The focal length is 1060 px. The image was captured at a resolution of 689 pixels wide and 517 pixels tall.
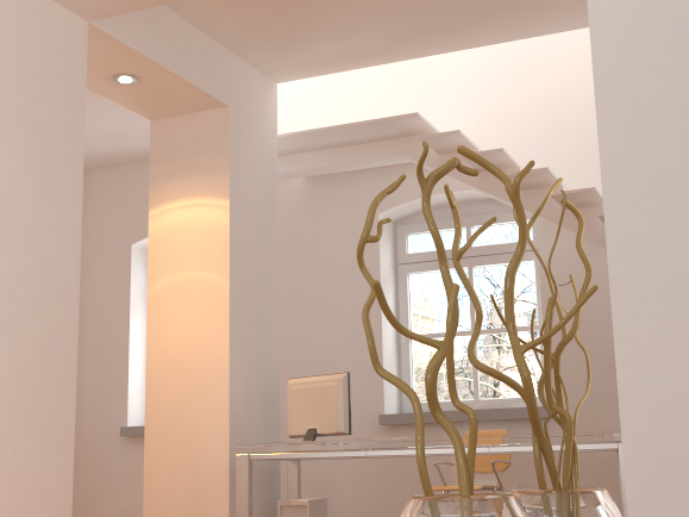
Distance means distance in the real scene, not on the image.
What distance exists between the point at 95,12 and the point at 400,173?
11.6ft

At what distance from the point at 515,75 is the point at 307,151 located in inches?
69.8

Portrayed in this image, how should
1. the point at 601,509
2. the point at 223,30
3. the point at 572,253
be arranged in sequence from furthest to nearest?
1. the point at 572,253
2. the point at 223,30
3. the point at 601,509

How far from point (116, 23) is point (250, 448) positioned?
255cm

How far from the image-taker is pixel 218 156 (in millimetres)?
7062

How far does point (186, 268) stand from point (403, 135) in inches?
77.9

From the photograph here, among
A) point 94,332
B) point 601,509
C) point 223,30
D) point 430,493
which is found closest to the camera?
point 430,493

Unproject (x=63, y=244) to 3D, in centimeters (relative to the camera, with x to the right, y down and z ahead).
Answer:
(-142, -7, 535)

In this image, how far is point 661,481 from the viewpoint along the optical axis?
1.34 metres

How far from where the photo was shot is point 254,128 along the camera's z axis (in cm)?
739

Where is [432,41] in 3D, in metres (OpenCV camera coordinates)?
(0.59, -1.47, 7.08)

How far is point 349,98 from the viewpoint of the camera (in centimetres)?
893

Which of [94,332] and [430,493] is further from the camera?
[94,332]

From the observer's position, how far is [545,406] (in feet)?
5.70

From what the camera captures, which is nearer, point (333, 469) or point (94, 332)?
point (333, 469)

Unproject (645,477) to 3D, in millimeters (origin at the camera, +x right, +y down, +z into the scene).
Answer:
(385, 279, 1350)

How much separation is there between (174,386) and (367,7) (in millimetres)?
2719

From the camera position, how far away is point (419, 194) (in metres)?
8.52

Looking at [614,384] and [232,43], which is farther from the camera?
[614,384]

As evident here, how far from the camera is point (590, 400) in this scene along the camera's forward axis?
7690 mm

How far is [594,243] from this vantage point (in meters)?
7.41

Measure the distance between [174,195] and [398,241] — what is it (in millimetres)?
2376

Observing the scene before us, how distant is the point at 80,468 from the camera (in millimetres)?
9378
